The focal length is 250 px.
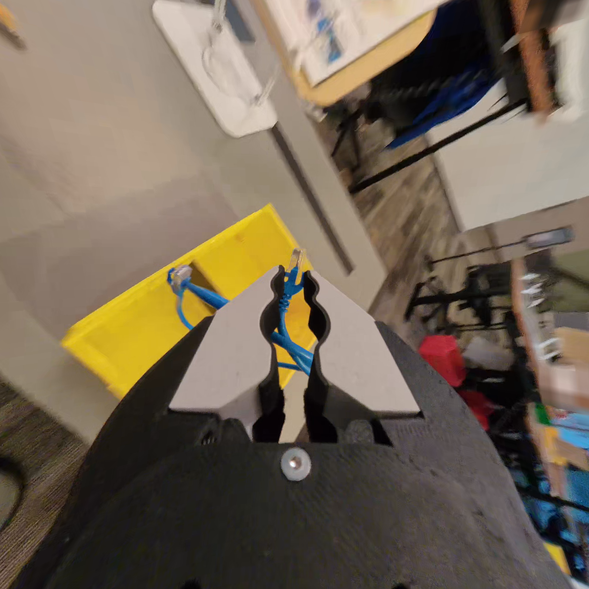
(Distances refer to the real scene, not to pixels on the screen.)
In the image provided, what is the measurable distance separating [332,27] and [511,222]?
18.927ft

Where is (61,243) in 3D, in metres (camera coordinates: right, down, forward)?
(-0.272, -0.060, 0.289)

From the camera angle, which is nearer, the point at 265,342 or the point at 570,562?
the point at 265,342

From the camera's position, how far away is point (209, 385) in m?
0.07

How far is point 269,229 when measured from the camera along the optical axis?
1.309 feet

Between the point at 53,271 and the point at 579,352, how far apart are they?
293.8 cm

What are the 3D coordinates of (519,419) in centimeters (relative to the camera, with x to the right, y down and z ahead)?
(212.6, 117.8, 233.4)

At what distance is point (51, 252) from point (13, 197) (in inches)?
2.58

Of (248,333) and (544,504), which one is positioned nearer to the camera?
(248,333)

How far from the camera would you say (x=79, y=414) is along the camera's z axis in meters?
0.28

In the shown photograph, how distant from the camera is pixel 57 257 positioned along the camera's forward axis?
284 mm

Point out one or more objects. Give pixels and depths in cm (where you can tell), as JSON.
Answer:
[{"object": "yellow bin", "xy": [133, 331], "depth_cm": 32.0}, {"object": "blue ethernet cord", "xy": [291, 283]}, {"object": "white flat stand", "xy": [220, 73], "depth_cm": 47.1}]

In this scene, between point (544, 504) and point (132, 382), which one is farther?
point (544, 504)

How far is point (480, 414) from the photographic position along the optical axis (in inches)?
102.35

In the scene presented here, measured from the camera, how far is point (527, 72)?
3.635ft

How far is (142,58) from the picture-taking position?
38.5 cm

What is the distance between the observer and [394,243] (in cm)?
251.3

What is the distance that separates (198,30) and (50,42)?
0.868ft
